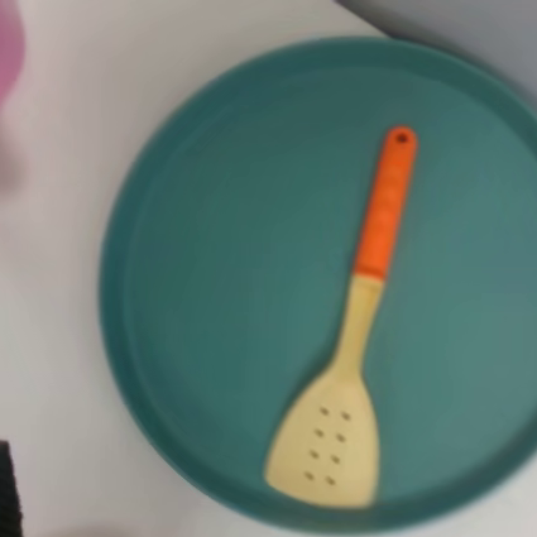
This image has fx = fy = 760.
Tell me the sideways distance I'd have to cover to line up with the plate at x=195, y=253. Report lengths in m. It's 0.061 m to the left.
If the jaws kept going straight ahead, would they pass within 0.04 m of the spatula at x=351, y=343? no
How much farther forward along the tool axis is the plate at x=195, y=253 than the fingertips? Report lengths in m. 0.240 m more.
